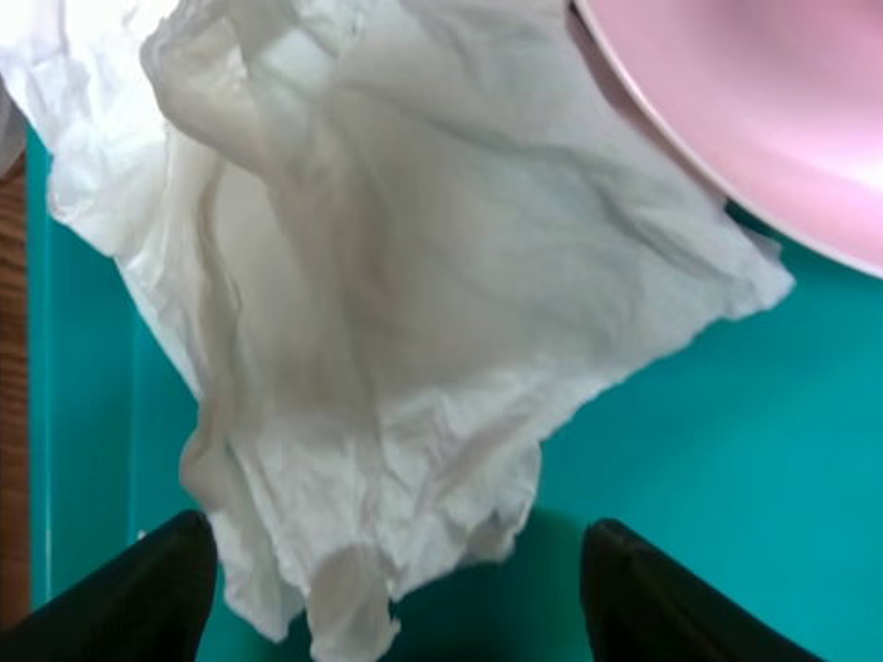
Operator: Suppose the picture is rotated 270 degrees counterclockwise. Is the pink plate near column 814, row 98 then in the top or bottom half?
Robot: bottom
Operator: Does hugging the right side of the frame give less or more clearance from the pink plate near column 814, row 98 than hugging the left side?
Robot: less
